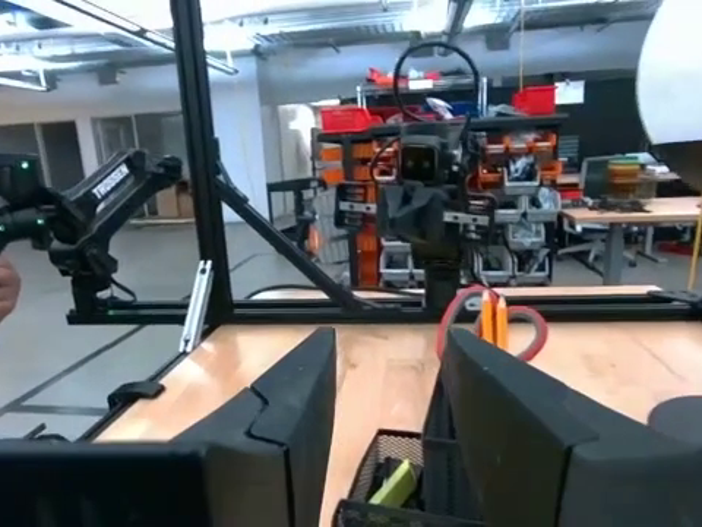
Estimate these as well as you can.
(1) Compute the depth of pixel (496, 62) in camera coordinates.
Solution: Pixel (496, 62) sits about 4.5 m away.
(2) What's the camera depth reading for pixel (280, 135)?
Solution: 5.1 m or so.
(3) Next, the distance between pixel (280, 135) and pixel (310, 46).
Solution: Looks like 1.0 m.
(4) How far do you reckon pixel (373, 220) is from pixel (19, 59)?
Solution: Around 6.0 m.
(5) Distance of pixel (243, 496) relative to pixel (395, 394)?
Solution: Somewhere around 0.5 m.
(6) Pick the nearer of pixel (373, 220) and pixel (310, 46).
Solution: It's pixel (373, 220).
